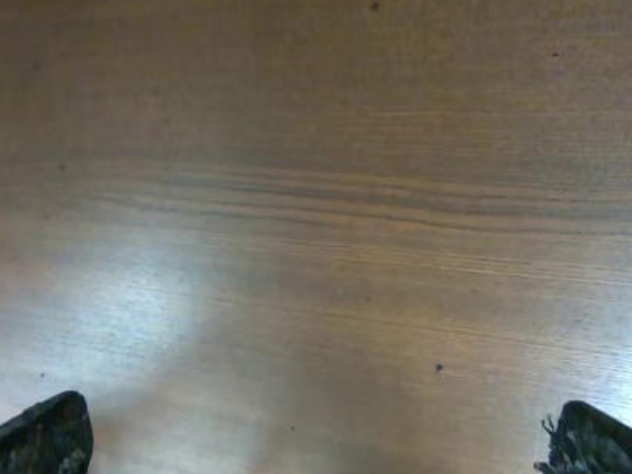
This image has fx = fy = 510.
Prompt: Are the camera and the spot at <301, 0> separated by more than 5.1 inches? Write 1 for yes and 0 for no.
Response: 1

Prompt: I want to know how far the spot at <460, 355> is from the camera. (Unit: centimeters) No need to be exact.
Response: approximately 34 centimeters

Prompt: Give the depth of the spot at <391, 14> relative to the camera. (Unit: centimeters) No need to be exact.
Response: approximately 28 centimeters

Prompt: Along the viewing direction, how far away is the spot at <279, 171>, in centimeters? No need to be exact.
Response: approximately 34 centimeters

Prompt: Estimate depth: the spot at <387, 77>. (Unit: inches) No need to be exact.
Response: approximately 12 inches

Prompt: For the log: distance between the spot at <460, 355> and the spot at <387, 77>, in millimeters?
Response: approximately 185 millimeters

